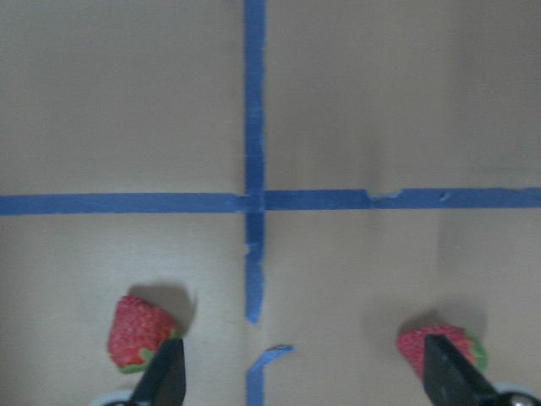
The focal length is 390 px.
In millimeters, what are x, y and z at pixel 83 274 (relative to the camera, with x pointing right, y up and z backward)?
(-95, -35, -197)

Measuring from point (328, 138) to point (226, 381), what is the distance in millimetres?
135

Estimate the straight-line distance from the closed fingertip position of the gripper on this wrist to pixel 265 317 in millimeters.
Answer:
41

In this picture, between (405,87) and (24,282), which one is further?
(24,282)

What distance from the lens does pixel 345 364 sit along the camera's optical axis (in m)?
0.20

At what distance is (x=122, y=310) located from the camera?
18.6 centimetres

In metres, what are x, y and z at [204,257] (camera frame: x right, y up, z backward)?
(-0.033, -0.026, -0.194)

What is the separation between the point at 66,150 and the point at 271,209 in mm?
102

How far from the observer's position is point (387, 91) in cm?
17.9

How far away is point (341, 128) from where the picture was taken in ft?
0.60

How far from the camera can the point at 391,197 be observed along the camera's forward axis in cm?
18.7

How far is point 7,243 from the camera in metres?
0.20

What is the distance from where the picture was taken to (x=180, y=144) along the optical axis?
18.4cm

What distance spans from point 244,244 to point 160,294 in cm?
5.0

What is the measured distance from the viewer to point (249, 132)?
18.3cm

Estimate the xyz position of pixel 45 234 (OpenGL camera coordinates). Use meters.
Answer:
(-0.112, -0.015, -0.194)

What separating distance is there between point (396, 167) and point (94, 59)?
0.15 m

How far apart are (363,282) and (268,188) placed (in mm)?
67

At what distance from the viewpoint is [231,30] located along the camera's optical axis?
0.17m

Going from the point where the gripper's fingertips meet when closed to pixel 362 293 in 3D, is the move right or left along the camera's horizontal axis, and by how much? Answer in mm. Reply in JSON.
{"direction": "right", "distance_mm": 33}

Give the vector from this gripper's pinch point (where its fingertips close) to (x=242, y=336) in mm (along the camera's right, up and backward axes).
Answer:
(-27, -10, -40)

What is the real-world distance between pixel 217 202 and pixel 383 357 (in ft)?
0.38

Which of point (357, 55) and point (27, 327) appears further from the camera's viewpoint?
point (27, 327)

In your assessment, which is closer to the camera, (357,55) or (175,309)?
(357,55)

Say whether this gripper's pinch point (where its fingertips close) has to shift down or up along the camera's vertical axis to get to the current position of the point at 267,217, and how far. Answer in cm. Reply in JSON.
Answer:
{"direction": "up", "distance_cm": 5.1}
